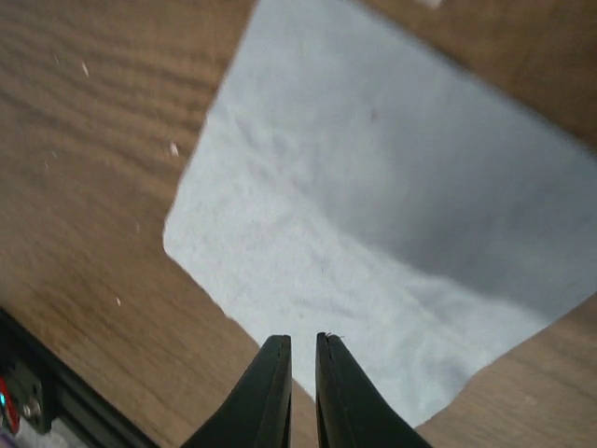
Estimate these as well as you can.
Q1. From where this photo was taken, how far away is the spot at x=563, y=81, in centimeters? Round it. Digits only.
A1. 9

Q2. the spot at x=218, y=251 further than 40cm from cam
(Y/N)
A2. N.

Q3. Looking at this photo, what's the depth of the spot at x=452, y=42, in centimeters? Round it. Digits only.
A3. 10

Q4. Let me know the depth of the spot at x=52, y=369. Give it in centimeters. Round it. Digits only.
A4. 28

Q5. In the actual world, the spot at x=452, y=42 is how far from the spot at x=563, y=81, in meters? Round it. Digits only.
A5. 0.03

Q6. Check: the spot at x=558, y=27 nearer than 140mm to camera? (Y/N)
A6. Y.

